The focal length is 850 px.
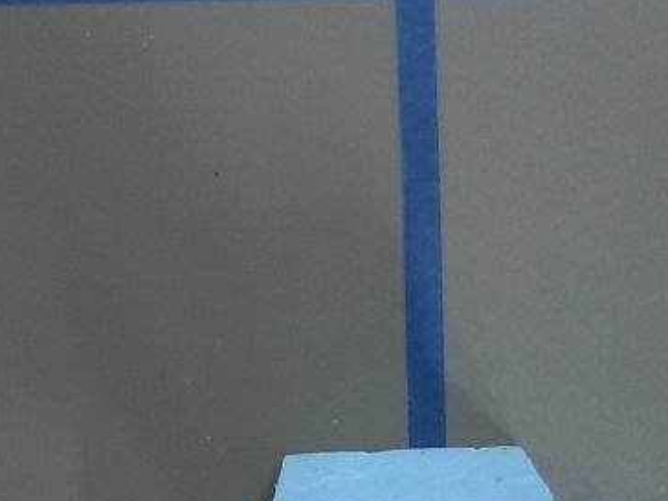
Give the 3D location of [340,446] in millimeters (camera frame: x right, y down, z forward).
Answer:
(2, 51, 223)

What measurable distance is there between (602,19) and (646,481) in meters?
0.123

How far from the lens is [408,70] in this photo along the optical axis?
21.6cm

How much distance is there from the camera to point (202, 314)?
0.724 feet

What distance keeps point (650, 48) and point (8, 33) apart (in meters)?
0.162

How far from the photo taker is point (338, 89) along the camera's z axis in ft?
0.712

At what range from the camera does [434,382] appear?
8.72 inches

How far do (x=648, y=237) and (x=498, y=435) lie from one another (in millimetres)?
66

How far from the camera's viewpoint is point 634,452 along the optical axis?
0.222m

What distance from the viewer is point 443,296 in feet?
0.722

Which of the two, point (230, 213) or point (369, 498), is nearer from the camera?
point (369, 498)

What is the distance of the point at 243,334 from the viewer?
0.221m

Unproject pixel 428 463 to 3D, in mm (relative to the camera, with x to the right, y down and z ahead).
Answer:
(24, 53, 210)

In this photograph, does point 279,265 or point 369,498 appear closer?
point 369,498

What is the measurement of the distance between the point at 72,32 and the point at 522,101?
0.374 feet

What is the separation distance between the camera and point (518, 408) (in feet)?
0.728

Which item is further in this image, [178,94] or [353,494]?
[178,94]

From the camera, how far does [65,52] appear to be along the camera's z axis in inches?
8.54

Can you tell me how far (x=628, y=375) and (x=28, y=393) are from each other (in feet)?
0.512

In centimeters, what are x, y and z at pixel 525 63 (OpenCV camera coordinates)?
(4.9, -4.8, 21.6)

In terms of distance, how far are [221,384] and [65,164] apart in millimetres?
68
